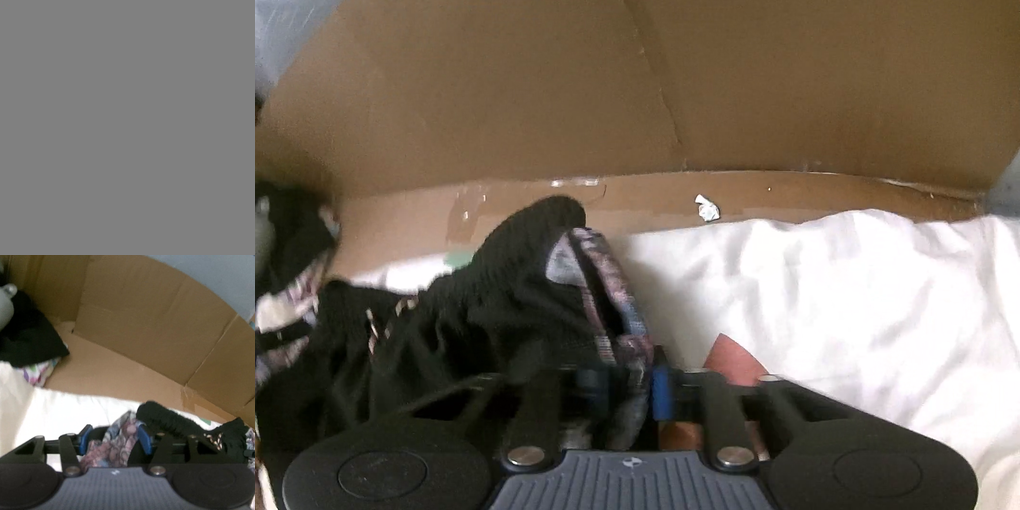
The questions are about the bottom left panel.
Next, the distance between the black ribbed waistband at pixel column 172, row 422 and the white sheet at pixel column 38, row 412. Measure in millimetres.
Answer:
Roughly 178mm.
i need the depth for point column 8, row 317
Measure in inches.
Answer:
Roughly 6.5in.
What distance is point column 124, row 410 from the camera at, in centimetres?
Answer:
Roughly 21.6cm.
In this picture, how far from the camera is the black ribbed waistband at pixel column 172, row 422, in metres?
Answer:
Roughly 0.183m.
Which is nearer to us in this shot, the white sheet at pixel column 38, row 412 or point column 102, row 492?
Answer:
Point column 102, row 492.
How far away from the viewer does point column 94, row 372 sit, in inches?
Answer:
Roughly 11.0in.
